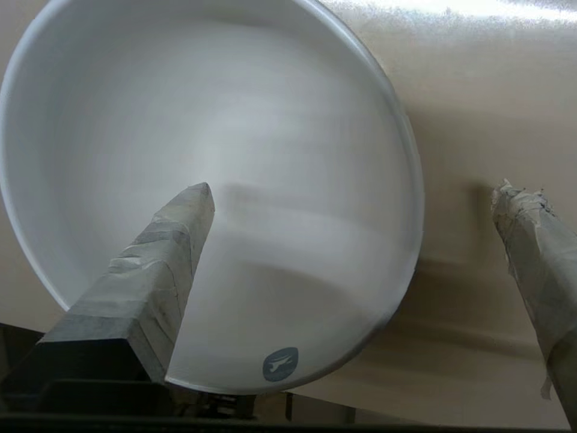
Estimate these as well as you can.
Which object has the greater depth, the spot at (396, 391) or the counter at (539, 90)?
The spot at (396, 391)
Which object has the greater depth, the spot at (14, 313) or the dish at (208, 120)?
The spot at (14, 313)
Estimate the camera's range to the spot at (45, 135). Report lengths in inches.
About 4.3 in
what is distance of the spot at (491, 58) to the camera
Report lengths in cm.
About 12.7 cm
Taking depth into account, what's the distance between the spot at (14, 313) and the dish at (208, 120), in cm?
About 16.6 cm
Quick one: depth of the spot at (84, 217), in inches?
About 4.8 in
